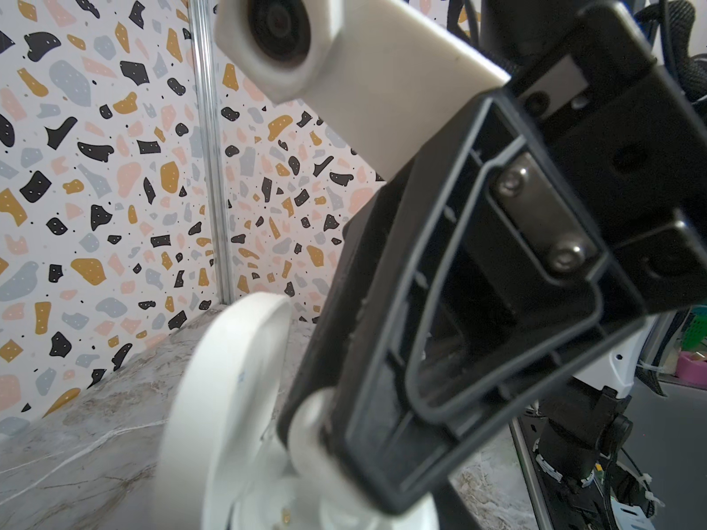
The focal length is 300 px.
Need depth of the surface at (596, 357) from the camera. 0.068 meters.
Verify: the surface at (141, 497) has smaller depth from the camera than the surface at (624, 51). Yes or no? No.
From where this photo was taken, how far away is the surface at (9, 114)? 0.388 meters.
